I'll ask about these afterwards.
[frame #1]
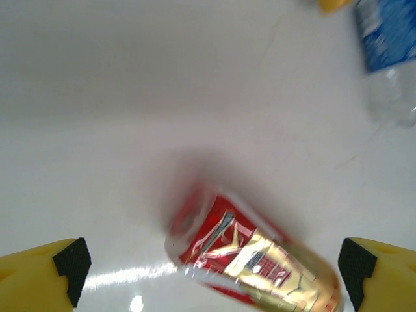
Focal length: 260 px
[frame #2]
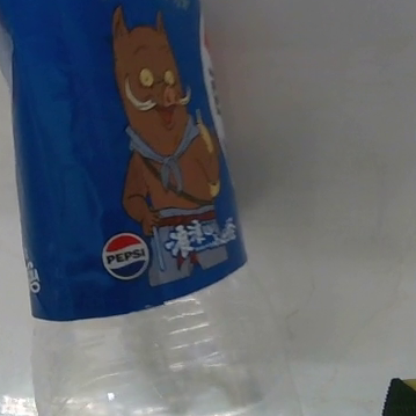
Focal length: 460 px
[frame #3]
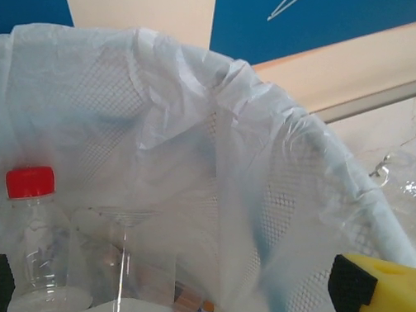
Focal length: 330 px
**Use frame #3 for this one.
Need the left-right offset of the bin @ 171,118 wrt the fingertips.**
Right by 3 mm.

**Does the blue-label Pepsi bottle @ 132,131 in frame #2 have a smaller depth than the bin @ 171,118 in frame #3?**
Yes.

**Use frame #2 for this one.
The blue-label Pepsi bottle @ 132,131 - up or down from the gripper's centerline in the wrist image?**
Up.

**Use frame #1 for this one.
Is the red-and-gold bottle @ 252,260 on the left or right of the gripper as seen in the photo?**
Right.

